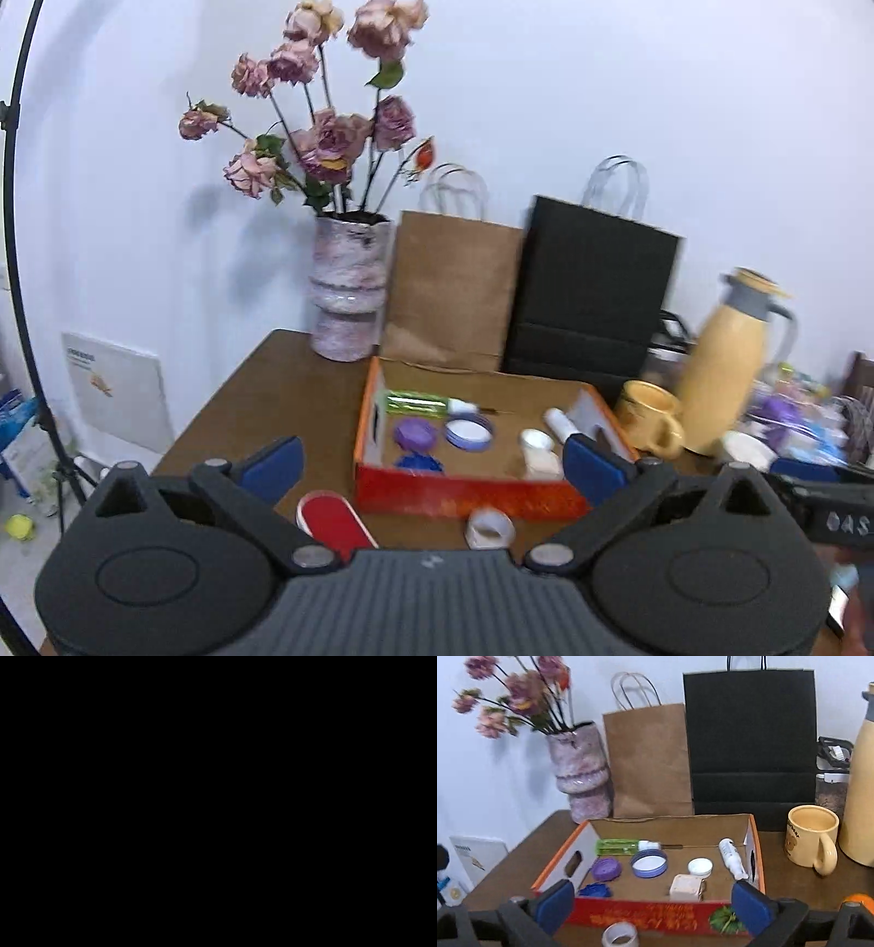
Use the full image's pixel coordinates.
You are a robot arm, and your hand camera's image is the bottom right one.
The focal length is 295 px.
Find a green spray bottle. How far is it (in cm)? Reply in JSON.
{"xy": [619, 846], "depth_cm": 57.5}
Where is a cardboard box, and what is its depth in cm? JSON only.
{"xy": [653, 915], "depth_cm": 37.1}
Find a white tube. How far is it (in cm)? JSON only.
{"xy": [732, 857], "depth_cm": 48.5}
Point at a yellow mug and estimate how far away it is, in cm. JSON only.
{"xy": [811, 839], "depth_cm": 43.5}
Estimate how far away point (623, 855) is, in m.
0.576
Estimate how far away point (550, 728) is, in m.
0.639
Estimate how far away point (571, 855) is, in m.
0.515
